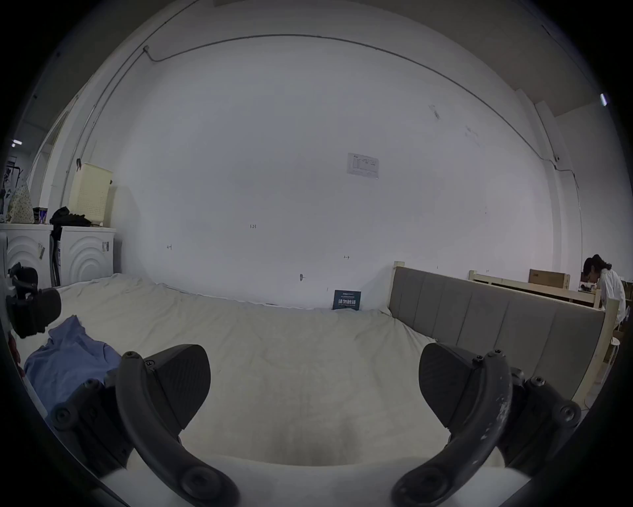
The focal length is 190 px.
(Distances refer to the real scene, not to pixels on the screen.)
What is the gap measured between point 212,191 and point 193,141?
1.631ft

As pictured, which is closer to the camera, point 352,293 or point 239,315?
point 239,315

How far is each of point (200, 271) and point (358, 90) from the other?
6.121 feet

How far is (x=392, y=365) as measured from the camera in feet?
1.65

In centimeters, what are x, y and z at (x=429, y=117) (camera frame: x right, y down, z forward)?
(103.5, -125.9, 121.5)

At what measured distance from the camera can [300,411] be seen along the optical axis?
322 millimetres

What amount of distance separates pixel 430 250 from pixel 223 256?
145.7cm

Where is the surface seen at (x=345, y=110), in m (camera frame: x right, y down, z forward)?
(0.218, -1.092, 1.148)

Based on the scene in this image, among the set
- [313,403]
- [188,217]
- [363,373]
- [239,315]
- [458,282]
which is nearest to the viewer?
[313,403]

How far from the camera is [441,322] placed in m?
0.60

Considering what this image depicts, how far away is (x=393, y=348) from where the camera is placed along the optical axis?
61.2 cm

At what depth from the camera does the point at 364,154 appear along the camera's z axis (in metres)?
1.18

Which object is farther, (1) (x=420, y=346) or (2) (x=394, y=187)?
(2) (x=394, y=187)

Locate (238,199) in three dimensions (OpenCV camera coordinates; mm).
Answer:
(-503, -349, 1110)

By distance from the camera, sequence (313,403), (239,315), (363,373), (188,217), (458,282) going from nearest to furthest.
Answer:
(313,403)
(363,373)
(458,282)
(239,315)
(188,217)

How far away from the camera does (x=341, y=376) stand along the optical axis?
46.2 centimetres

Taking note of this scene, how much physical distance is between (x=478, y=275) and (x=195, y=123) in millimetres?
2624

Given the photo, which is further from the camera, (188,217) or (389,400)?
(188,217)

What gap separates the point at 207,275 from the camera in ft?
3.62

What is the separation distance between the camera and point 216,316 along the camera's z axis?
0.75 meters

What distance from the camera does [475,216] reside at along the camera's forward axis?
1.27 meters

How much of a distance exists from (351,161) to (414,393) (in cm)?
128.8

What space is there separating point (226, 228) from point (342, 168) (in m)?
0.85
